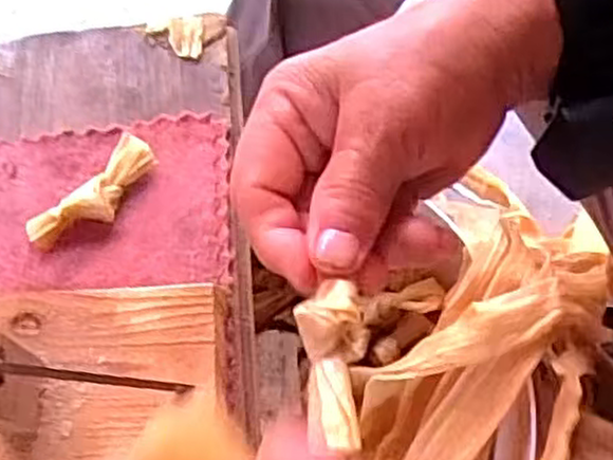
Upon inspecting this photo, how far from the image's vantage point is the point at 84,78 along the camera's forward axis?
0.44 m

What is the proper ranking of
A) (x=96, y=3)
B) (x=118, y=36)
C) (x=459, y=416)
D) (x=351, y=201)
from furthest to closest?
(x=96, y=3), (x=118, y=36), (x=459, y=416), (x=351, y=201)

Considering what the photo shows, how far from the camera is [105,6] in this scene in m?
0.91

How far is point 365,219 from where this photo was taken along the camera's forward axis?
255 mm

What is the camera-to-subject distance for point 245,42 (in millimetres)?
585

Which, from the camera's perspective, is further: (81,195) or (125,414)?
(81,195)

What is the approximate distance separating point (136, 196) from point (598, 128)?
22.9 cm

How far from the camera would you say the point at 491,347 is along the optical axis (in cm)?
37.7

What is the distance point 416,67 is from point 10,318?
9.23 inches

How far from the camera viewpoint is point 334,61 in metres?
0.27

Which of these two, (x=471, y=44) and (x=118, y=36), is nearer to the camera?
(x=471, y=44)

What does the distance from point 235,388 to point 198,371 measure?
1.06 inches

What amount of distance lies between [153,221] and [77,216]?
3.7 cm

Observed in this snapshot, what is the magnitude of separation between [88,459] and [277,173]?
0.17m

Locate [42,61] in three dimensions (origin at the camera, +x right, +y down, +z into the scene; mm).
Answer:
(-146, -93, 441)

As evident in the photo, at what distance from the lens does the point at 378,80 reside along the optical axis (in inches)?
10.16

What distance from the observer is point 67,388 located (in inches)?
14.29

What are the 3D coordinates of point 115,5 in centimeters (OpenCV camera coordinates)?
(-21.7, -25.5, 90.6)

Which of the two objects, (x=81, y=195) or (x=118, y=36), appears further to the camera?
(x=118, y=36)

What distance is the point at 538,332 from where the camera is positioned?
1.234ft

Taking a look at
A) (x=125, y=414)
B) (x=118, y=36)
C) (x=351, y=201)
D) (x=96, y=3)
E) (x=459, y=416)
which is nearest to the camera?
(x=351, y=201)

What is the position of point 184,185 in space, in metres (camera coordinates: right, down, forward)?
(-0.063, -0.023, 0.408)

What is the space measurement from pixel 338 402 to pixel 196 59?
0.26m
